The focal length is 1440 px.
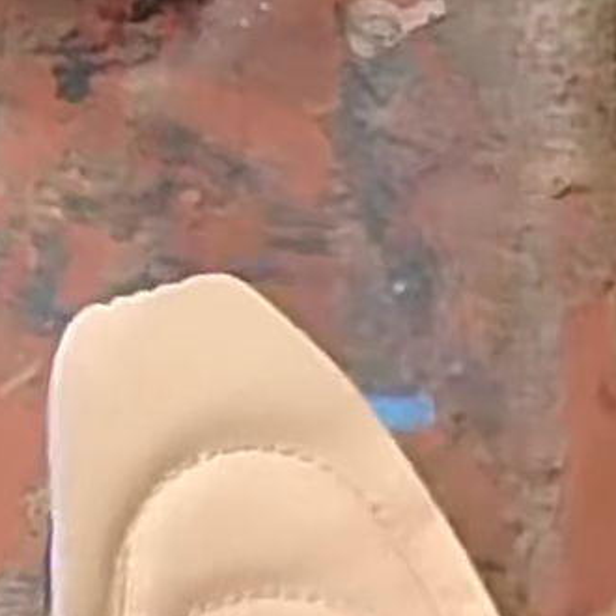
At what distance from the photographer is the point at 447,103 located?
0.39m

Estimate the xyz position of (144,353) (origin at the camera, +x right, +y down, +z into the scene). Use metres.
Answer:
(-0.029, 0.008, 0.255)

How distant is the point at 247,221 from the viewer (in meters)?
0.36

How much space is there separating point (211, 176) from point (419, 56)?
0.07 metres

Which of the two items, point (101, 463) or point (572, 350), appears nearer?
point (101, 463)

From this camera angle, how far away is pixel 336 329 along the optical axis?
0.35 m

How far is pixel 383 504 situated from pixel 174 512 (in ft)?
0.13

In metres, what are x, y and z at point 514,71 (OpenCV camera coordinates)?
(0.056, -0.064, 0.396)

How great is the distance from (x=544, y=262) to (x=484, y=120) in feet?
0.15

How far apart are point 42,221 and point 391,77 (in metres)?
0.10

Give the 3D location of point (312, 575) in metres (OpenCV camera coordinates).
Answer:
(0.000, 0.047, 0.258)

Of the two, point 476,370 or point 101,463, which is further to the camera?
point 476,370

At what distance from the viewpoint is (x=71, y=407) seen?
0.25 m

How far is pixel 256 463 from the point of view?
25.8 cm

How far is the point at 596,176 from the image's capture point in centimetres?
38.0

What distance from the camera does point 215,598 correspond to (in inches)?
9.90

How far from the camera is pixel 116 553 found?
0.25 meters

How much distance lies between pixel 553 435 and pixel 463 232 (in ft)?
0.19

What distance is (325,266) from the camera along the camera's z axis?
360 mm

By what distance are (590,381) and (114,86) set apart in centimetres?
14.2
